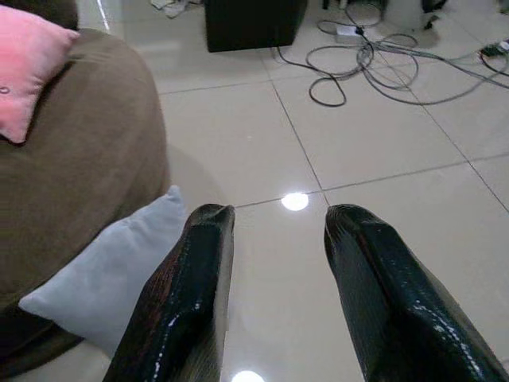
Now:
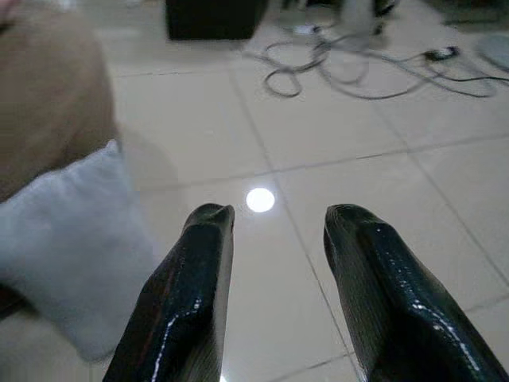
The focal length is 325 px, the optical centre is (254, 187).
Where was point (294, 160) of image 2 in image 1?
[344, 177]
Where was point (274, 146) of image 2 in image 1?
[322, 162]
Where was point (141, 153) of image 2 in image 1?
[190, 175]
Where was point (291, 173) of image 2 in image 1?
[341, 192]
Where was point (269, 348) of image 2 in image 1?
out of view
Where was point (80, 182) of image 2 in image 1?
[148, 232]
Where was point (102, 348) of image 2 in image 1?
out of view
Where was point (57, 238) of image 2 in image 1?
[128, 290]
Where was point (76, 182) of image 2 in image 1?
[145, 232]
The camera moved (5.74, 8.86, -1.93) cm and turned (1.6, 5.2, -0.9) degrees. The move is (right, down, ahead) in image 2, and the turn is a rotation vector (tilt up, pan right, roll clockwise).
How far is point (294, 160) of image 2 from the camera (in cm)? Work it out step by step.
Same point in image 1: (344, 177)
Lens distortion: small
Without the rotation = (344, 177) rotated by (-1.6, -5.2, 0.9) degrees = (313, 187)
Parallax in y = 187 - 160 = 27 px
Pixels from centre = 187 - 187 = 0 px
Depth = (focal length × move down - pixels from centre × move ahead) / parallax = (325 × 8.86 - 0 × (-1.93)) / 27 = (2879.5 - 0) / 27 = 2879.5 / 27 = 106.6 cm
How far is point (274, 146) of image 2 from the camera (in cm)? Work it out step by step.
Same point in image 1: (322, 162)
Lens distortion: small
Without the rotation = (322, 162) rotated by (-1.6, -5.2, 0.9) degrees = (292, 172)
Parallax in y = 172 - 146 = 26 px
Pixels from centre = 172 - 187 = -15 px
Depth = (focal length × move down - pixels from centre × move ahead) / parallax = (325 × 8.86 - (-15) × (-1.93)) / 26 = (2879.5 - 28.95) / 26 = 2850.55 / 26 = 109.6 cm
